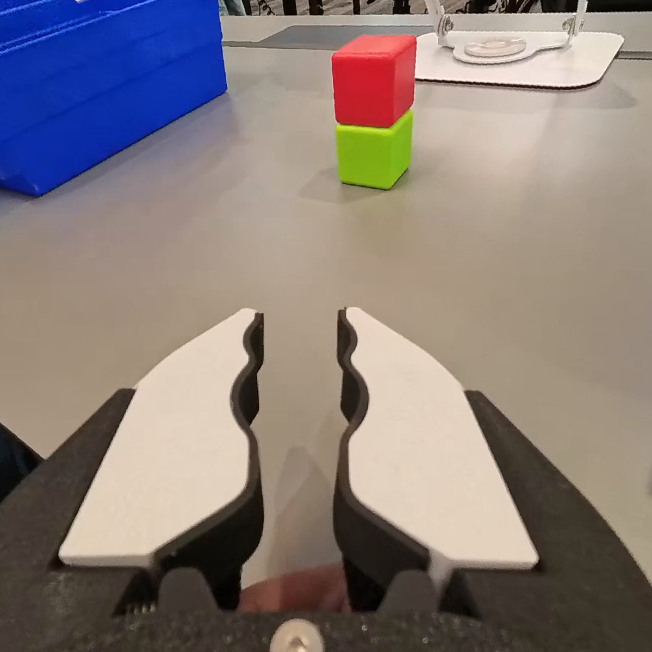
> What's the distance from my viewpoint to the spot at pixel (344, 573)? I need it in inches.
about 6 inches
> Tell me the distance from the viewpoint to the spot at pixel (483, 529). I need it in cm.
about 7 centimeters
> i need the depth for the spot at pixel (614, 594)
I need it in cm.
about 6 centimeters
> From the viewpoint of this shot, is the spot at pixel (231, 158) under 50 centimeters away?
yes
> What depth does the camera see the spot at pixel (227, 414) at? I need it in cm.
about 9 centimeters
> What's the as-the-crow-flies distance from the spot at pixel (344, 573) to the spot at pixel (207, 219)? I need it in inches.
about 10 inches
